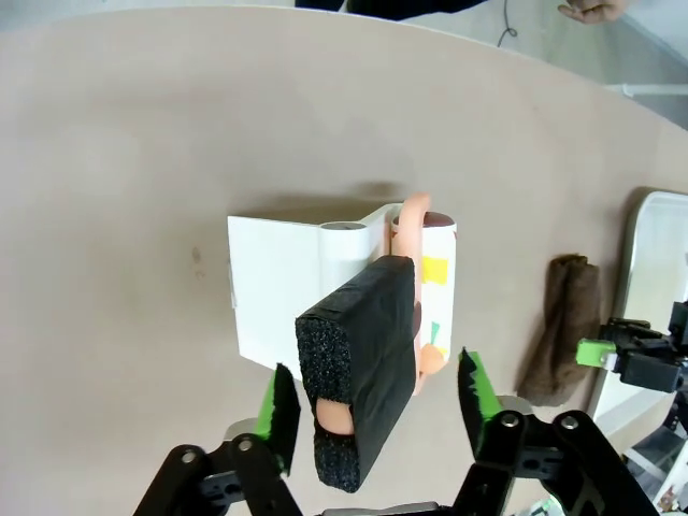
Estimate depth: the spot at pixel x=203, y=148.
9.0 in
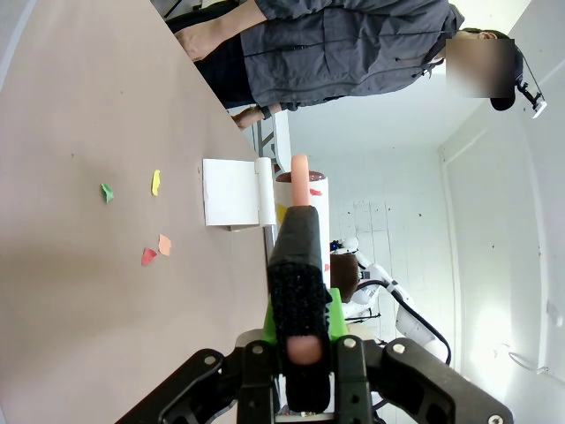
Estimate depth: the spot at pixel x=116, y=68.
9.5 in
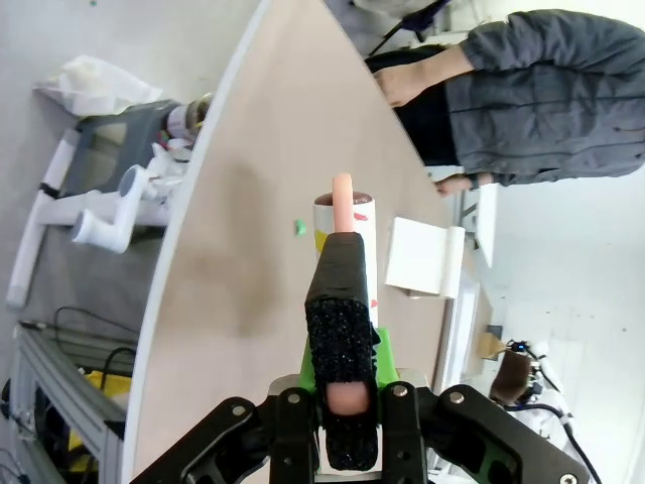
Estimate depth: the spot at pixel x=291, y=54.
11.7 in
